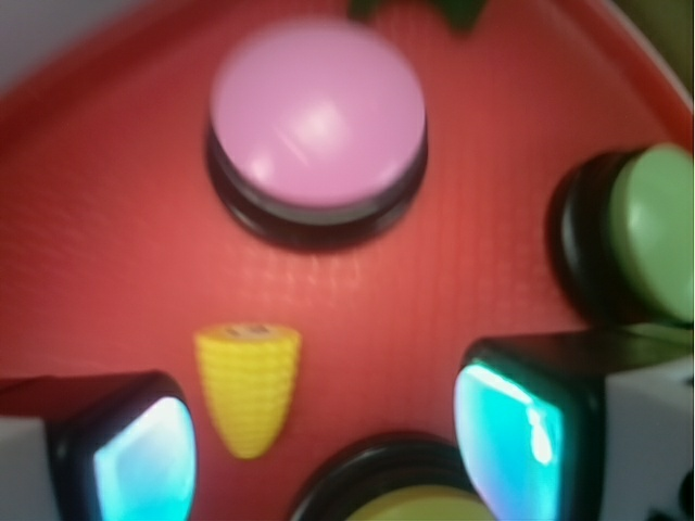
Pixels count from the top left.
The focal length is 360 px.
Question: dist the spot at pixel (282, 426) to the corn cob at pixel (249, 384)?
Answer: 30mm

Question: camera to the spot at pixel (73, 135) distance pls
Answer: 142mm

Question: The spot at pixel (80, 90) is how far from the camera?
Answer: 144mm

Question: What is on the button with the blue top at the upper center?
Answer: The button at the upper center has a pink top, not blue, and nothing is on it.

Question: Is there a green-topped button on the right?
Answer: Yes, a round button with a green top is on the right.

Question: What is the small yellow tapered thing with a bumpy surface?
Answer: A toy corn cob

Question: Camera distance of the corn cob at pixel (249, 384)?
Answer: 111mm

